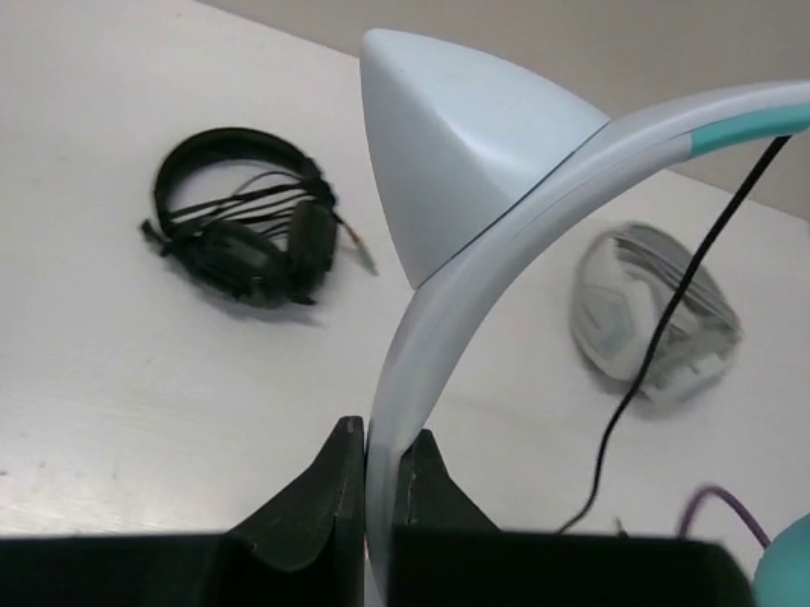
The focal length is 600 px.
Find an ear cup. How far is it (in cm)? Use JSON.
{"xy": [313, 226], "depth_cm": 51.2}
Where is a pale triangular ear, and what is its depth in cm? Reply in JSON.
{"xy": [467, 128], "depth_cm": 10.9}
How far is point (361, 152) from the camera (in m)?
0.645
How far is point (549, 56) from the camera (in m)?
0.665
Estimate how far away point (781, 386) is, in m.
0.723
